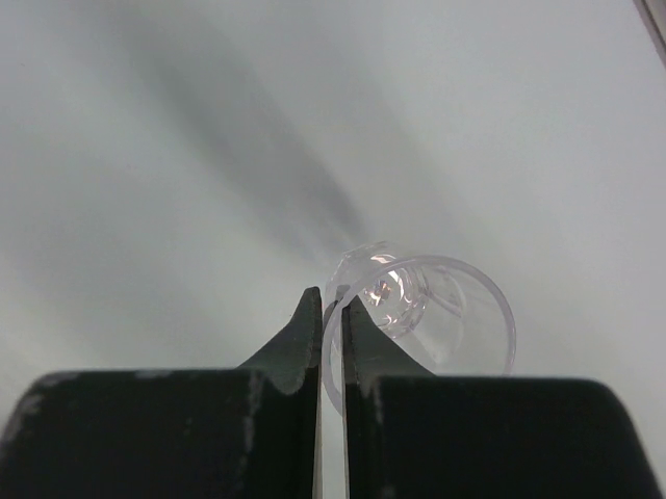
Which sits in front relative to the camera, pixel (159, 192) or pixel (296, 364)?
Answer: Pixel (296, 364) is closest.
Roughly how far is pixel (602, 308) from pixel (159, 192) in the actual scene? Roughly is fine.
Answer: Just about 30 cm.
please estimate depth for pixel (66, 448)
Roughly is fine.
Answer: Its depth is about 3 cm.
